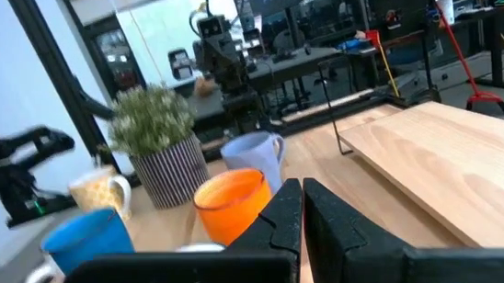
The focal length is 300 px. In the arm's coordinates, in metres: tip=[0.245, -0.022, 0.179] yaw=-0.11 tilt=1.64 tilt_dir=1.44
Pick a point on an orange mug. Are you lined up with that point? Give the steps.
Orange mug: pixel (231, 217)
Spot straight below the gripper: below the picture
Gap right in the picture ≈ -0.088 m
Gap up in the picture ≈ 0.177 m
Picture right, in the arm's axes = (cos(yaw), sin(yaw)) = (cos(-0.11), sin(-0.11)) = (0.994, -0.110)
Picture up, in the arm's axes = (-sin(yaw), cos(yaw)) = (0.110, 0.994)
Move = gap right * picture right + gap up * picture up = -0.088 * (0.994, -0.110) + 0.177 * (0.110, 0.994) = (-0.068, 0.186) m
Goal = tip + move = (0.245, -0.022) + (-0.068, 0.186) = (0.177, 0.164) m
Distance to move = sqrt((-0.068)^2 + 0.186^2) = 0.198 m
Lined up (within 0.02 m)? 0.198 >= 0.02, so no
